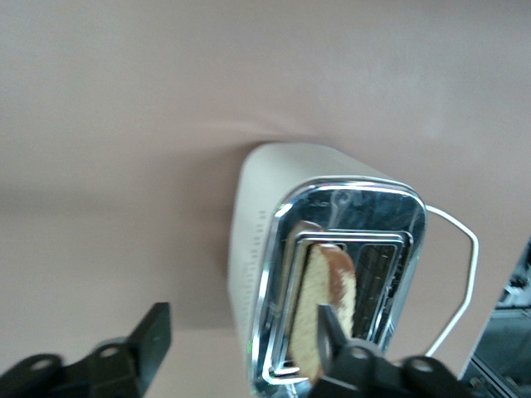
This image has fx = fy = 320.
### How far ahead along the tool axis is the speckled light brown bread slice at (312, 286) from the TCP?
10 centimetres

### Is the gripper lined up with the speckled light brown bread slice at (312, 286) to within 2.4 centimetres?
nope

